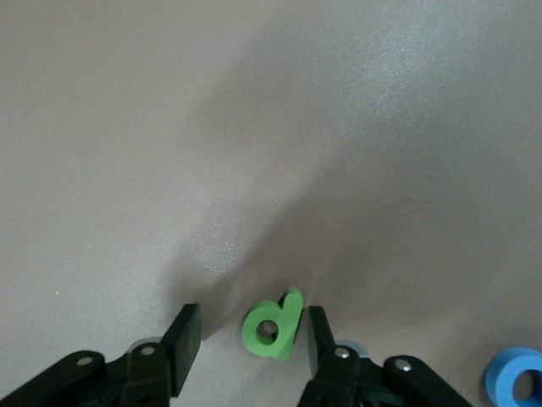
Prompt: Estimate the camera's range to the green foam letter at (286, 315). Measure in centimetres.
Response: 15.1 cm

